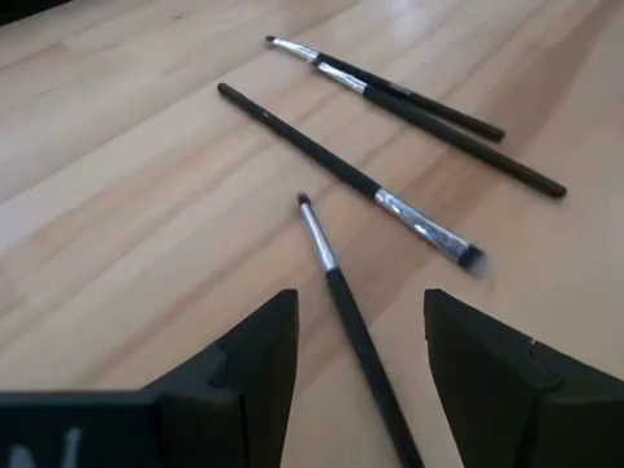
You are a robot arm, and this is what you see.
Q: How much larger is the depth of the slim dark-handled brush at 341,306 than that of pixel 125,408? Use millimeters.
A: Approx. 107 mm
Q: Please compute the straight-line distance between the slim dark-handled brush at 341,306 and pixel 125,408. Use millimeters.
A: Approx. 110 mm
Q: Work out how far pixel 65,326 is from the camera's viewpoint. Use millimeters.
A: Approx. 140 mm
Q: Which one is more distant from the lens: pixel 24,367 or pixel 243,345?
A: Pixel 24,367
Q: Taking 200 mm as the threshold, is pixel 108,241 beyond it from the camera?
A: Nope
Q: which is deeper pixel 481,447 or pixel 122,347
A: Pixel 122,347
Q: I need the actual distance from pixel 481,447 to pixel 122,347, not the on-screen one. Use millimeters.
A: Approx. 109 mm
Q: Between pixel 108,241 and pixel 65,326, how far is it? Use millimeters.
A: Approx. 35 mm
